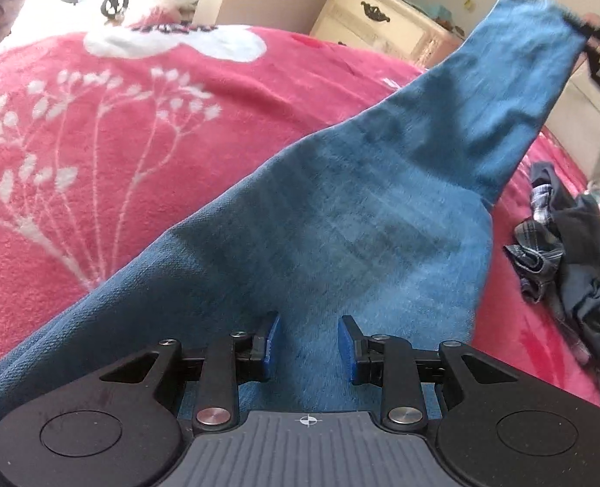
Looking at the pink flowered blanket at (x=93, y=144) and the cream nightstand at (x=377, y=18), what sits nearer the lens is the pink flowered blanket.
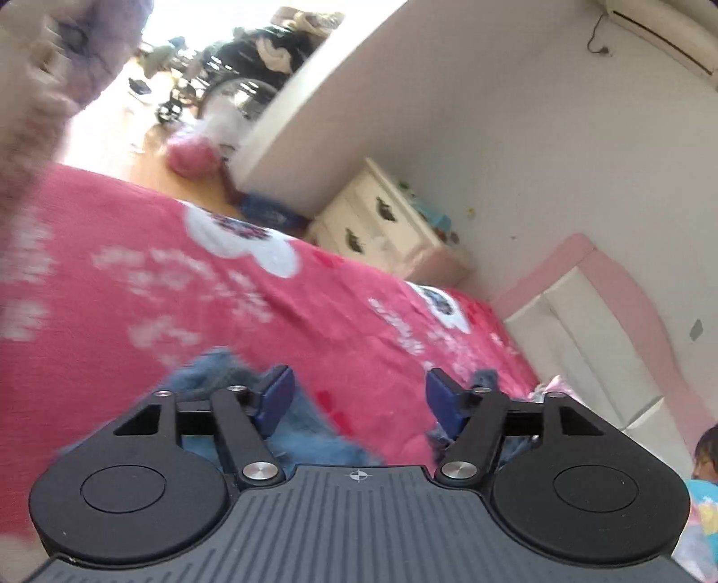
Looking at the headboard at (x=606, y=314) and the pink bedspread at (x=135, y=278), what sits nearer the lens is the pink bedspread.
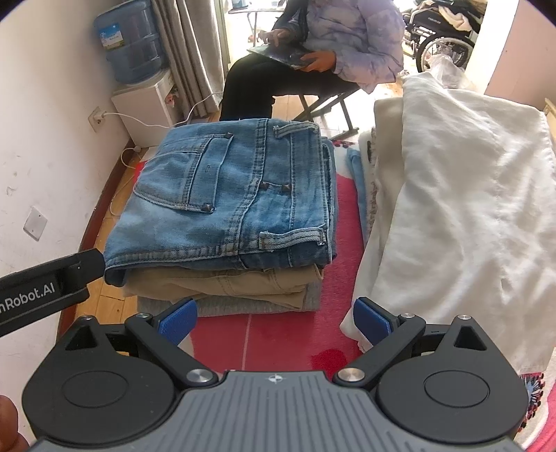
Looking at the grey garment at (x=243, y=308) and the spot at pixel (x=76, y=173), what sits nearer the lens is the grey garment at (x=243, y=308).
